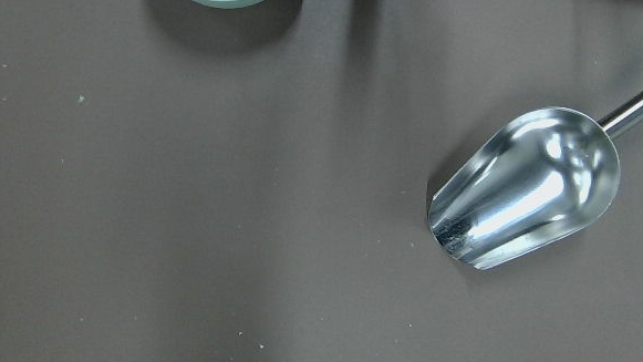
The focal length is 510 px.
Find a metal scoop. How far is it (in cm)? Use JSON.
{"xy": [542, 179], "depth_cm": 40.4}
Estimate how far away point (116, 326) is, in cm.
39.6
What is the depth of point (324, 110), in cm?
42.7
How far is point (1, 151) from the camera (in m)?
0.410
